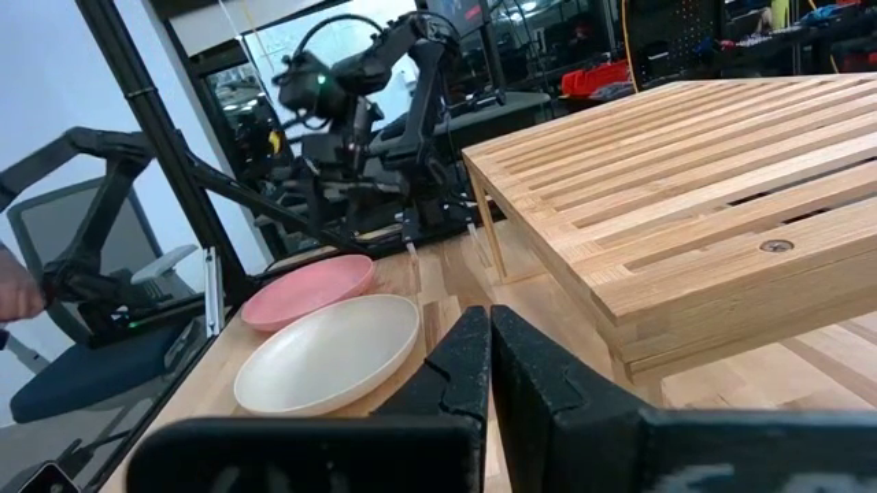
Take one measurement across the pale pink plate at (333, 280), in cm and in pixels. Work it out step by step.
Physical span ~ 20.7 cm
Edges: (242, 319), (372, 263)
Span in pixels = sqrt((372 - 242)**2 + (319 - 263)**2) = 142 px
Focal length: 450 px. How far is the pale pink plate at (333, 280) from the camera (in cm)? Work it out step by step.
Distance = focal length * physical span / span in pixels = 450 * 20.7 / 142 = 65.6 cm
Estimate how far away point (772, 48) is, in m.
2.037
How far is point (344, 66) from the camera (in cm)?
60.9
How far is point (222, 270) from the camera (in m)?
0.750
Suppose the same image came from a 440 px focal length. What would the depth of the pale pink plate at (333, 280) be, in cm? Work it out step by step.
Distance = focal length * physical span / span in pixels = 440 * 20.7 / 142 = 64.1 cm
